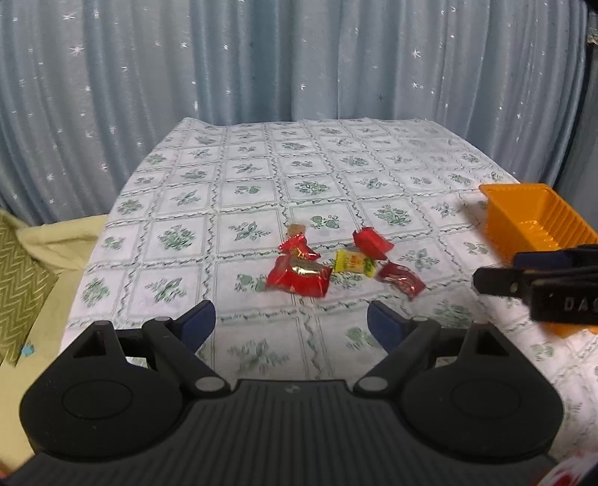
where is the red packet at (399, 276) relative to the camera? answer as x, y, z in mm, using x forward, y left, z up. (290, -119, -44)
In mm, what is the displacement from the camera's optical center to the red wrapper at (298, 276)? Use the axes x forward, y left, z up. (280, -7, -40)
